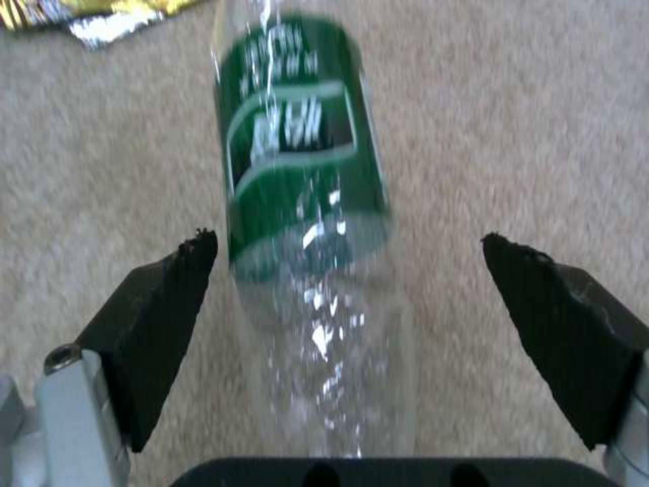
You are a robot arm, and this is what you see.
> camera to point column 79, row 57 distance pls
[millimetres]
From the viewpoint of this photo, point column 79, row 57 is 178mm away.
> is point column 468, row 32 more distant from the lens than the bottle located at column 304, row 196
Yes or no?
Yes.
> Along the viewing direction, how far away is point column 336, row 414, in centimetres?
Point column 336, row 414 has a depth from the camera of 10.9cm.
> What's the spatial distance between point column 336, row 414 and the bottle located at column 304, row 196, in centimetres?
The straight-line distance between point column 336, row 414 and the bottle located at column 304, row 196 is 5.5cm.
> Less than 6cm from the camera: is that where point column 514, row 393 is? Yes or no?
No.
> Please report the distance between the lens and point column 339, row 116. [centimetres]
In this image, the depth of point column 339, row 116 is roughly 10.4cm.
